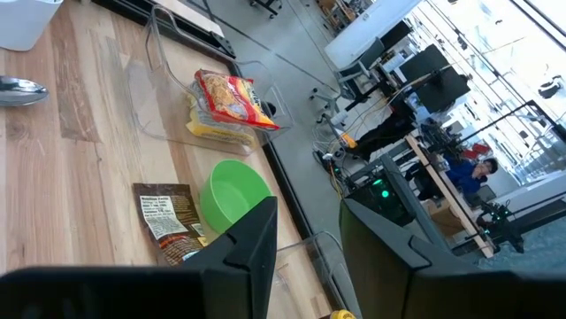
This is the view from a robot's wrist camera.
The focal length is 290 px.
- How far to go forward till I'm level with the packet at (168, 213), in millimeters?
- 213 millimeters from the fingertips.
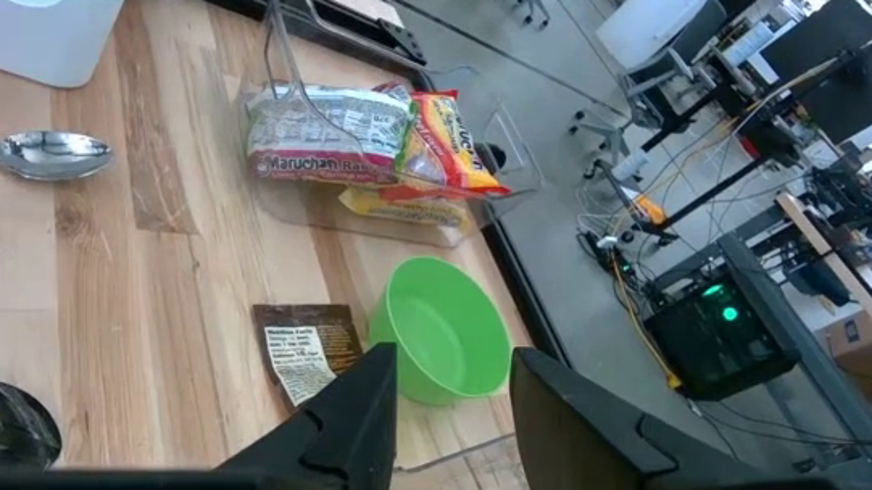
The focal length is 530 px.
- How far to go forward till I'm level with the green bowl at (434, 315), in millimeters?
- 317 millimeters from the fingertips.
